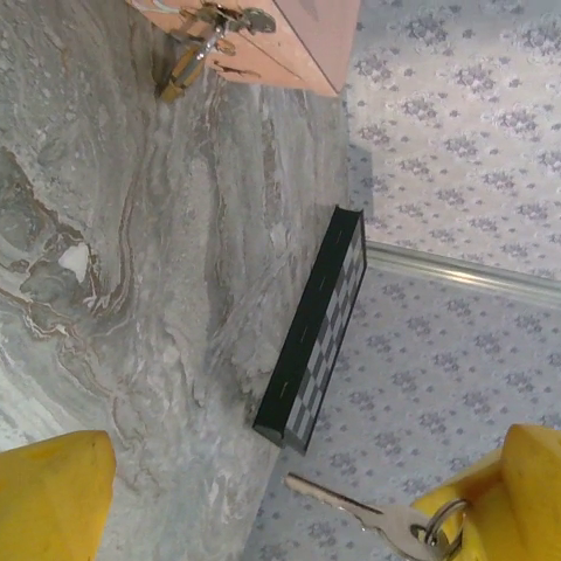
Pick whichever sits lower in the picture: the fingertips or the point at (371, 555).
the point at (371, 555)

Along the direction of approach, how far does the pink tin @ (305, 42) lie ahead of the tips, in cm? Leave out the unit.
20.1

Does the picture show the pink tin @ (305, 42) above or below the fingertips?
above

